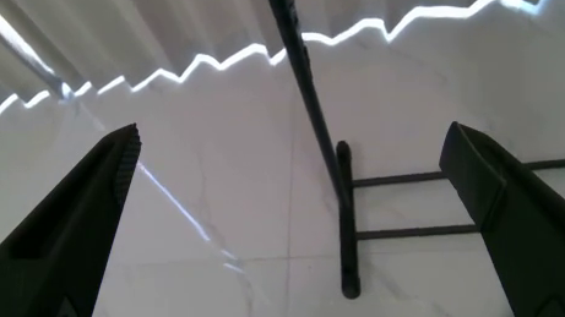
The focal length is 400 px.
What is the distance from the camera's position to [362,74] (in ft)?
3.943

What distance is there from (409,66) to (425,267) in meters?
0.588

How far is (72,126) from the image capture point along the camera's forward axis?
4.593 ft

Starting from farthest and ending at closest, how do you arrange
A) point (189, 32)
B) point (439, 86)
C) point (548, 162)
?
point (189, 32)
point (439, 86)
point (548, 162)

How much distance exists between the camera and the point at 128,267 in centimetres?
103.8

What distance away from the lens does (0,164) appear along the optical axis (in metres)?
1.384

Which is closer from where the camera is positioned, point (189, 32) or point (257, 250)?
point (257, 250)

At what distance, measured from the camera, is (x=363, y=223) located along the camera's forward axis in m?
0.956

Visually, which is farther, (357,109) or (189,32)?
(189,32)

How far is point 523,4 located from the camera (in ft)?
3.905

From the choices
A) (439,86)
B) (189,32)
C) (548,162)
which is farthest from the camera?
(189,32)

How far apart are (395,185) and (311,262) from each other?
276 millimetres

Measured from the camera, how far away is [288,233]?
985mm

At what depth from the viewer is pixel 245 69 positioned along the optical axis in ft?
4.387

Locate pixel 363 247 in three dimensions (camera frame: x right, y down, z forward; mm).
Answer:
(182, 203, 922)

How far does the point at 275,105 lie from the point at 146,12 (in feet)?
1.709

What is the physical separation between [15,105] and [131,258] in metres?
0.988

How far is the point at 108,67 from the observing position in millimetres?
1448

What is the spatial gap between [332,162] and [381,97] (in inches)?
17.60

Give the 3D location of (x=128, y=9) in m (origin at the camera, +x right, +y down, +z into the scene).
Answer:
(-0.495, -0.479, 1.233)

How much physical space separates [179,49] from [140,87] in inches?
8.07

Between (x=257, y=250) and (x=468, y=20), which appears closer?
(x=257, y=250)

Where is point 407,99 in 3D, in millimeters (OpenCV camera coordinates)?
(342, -162, 1112)
